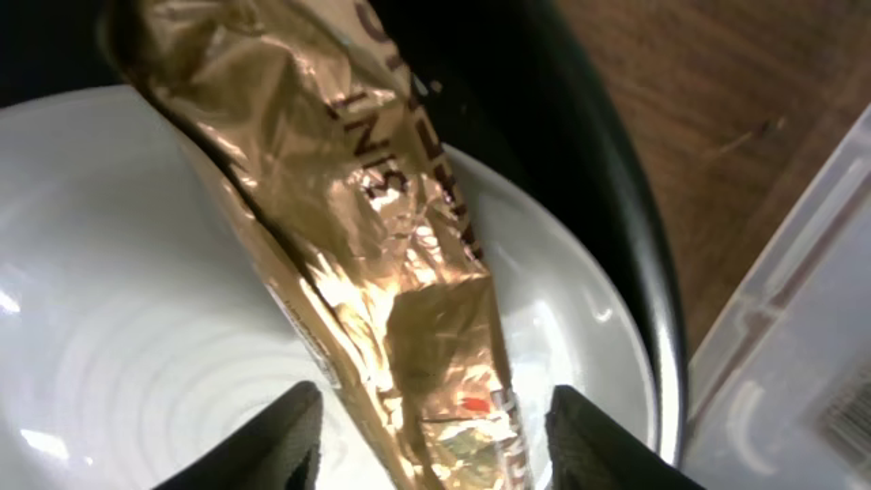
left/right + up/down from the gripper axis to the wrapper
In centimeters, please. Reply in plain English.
Needs 2.0 centimeters left and 4.4 centimeters up to point at the wrapper.
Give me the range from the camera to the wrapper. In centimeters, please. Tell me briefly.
7.4 centimeters.
